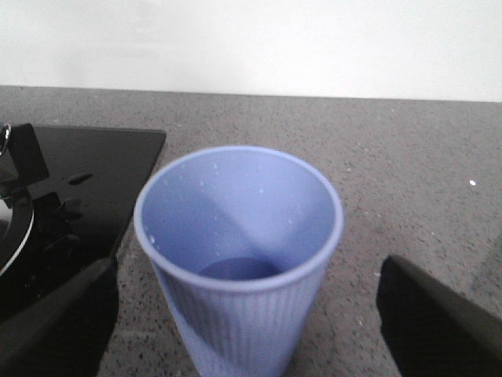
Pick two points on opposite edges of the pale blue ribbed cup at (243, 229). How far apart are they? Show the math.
Physical size ≈ 10.3 cm
Edge pixels: (208, 149), (294, 346)
Size in pixels = √((294 − 208)² + (346 − 149)²) = 215 px
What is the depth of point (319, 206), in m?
0.176
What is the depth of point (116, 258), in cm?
26.7
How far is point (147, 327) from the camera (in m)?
0.229
